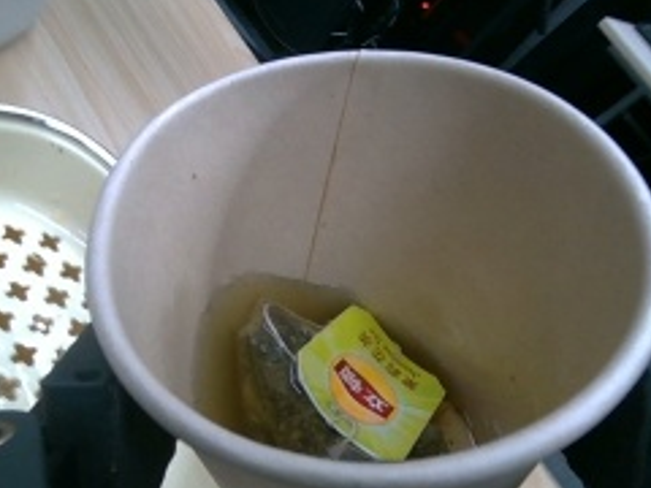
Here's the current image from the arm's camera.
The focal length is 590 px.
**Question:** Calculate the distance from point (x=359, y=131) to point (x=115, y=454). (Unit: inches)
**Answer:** Approximately 2.8 inches

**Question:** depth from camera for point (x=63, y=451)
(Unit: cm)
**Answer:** Approximately 6.8 centimeters

